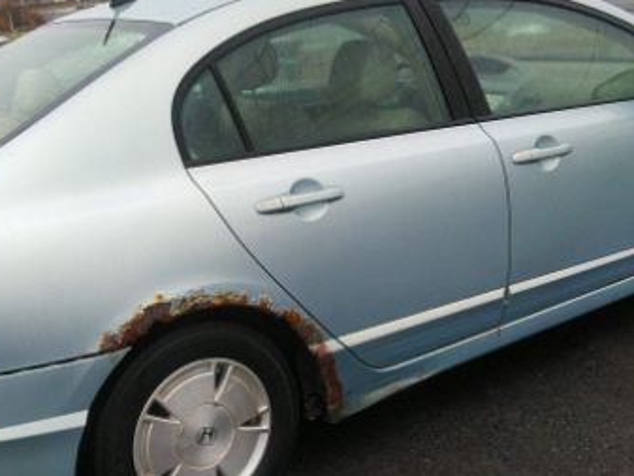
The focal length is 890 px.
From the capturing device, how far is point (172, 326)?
2.35m

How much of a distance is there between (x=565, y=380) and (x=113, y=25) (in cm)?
210

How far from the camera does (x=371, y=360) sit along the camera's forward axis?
9.22 ft

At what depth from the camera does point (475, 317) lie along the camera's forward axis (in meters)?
3.05

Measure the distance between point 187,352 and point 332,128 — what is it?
0.85 m

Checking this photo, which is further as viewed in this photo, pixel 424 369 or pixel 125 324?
pixel 424 369

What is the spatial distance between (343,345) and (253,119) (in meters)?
0.73

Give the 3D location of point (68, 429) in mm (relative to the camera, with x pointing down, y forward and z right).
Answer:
(489, 2223, -633)

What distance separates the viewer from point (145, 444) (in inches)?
93.6

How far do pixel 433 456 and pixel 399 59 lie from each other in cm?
132

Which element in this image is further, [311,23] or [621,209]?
[621,209]

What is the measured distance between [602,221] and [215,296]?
1675 millimetres

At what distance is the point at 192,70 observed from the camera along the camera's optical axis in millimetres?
2539

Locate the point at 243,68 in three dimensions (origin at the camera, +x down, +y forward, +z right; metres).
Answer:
(-0.50, 2.65, -0.22)

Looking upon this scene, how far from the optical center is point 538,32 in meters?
3.39

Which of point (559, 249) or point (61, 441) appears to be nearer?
point (61, 441)

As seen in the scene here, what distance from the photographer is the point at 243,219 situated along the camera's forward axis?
2452 mm

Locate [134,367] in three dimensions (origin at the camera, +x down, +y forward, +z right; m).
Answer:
(0.34, 2.29, -0.48)

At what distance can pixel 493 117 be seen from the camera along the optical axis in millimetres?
3089

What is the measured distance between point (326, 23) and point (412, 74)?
1.12 feet

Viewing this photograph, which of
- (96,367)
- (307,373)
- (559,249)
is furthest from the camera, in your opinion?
(559,249)

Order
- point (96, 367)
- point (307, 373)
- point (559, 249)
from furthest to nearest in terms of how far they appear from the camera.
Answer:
point (559, 249)
point (307, 373)
point (96, 367)

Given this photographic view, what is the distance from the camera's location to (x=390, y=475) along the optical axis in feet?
9.37
